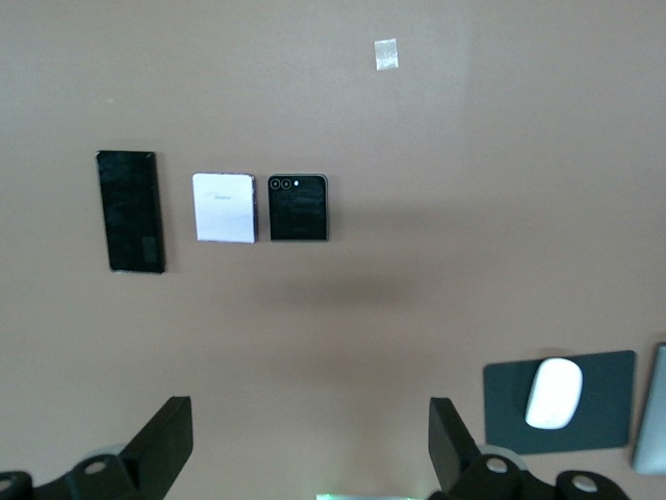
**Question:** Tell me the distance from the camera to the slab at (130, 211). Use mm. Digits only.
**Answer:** 512

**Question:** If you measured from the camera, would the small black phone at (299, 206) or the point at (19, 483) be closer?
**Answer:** point at (19, 483)

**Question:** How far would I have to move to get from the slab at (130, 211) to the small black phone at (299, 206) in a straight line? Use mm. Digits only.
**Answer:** 216

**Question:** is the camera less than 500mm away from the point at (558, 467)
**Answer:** No

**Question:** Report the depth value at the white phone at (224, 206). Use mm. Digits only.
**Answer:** 499

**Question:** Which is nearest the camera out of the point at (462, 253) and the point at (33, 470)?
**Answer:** point at (462, 253)

